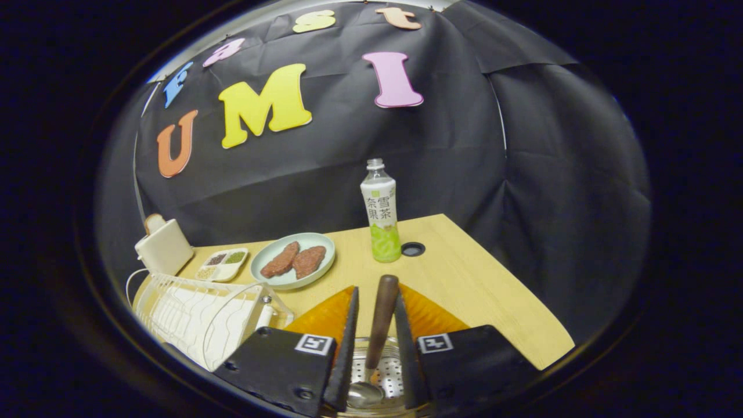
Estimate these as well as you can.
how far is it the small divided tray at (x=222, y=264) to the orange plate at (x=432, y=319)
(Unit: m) 0.528 m
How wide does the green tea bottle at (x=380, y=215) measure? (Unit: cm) 5.0 cm
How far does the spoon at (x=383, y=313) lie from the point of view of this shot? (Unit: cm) 11.1 cm
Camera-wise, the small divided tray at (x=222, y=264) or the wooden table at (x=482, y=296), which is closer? The wooden table
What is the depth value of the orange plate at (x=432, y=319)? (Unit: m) 0.085 m
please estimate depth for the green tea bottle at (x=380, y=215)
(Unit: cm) 32.0 cm
